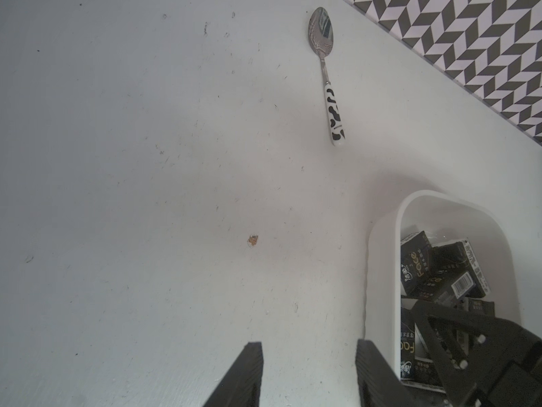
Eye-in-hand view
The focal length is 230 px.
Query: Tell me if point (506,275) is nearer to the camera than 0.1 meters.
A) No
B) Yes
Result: A) No
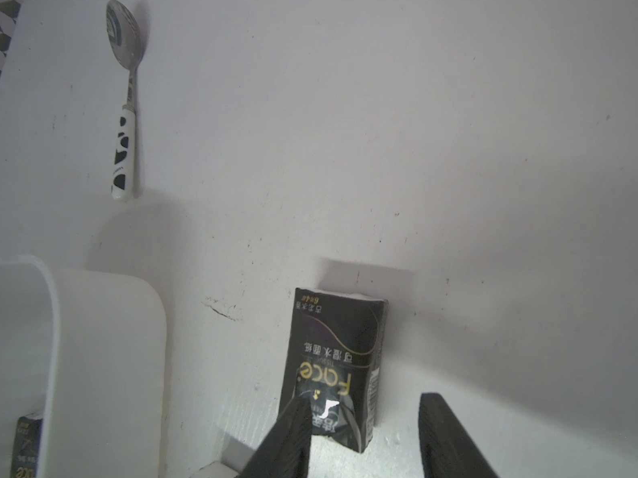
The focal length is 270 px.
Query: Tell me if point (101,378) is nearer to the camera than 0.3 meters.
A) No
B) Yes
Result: B) Yes
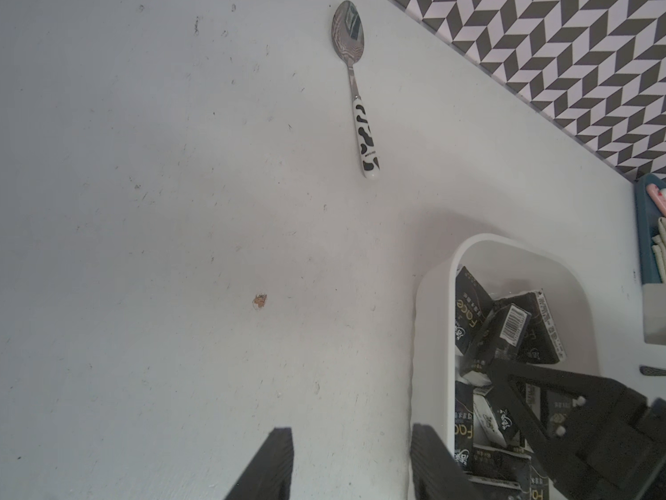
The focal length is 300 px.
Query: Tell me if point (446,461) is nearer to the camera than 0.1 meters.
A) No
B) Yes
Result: B) Yes
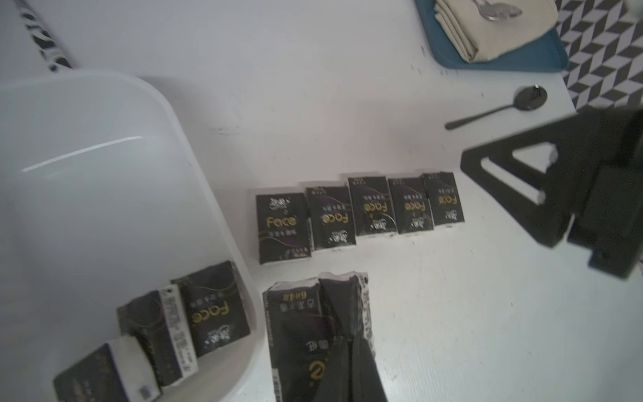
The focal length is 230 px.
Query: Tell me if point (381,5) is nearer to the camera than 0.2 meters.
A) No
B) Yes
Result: A) No
